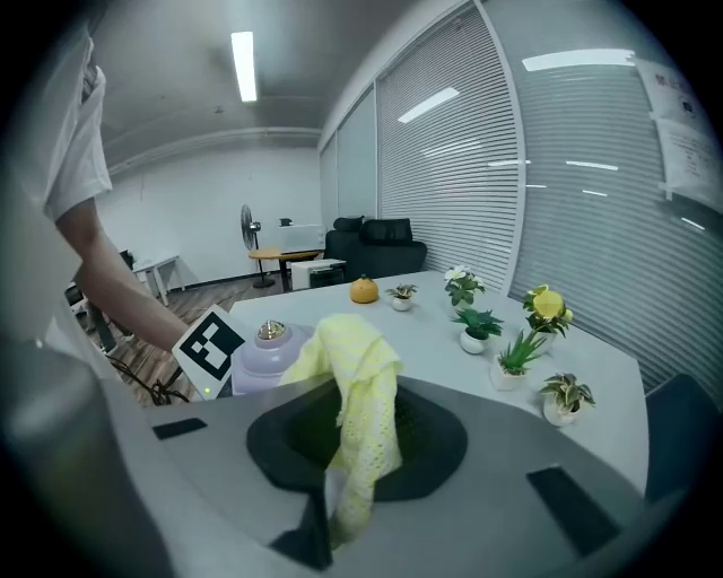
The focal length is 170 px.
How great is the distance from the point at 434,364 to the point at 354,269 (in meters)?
0.973

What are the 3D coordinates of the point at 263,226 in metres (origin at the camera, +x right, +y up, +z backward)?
(-1.916, 1.236, -3.065)

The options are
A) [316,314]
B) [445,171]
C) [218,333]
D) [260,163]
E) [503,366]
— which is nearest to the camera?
[218,333]

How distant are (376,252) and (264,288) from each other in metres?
2.401

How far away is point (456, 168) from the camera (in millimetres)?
698

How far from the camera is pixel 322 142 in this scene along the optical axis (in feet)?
8.530

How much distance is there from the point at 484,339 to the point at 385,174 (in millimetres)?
1415

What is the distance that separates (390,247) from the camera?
3.516ft

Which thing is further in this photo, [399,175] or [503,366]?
[399,175]

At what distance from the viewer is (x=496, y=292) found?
63.3cm

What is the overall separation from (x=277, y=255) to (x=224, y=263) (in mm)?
2382

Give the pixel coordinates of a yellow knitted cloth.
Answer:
(351, 394)

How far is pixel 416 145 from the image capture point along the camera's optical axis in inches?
34.93

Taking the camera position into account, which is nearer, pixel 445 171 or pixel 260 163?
pixel 445 171

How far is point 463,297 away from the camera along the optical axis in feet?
1.328

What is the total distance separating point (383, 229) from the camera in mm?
1094

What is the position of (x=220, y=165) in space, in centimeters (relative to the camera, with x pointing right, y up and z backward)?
(-270.5, 239.9, -234.7)

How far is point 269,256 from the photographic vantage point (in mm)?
1551
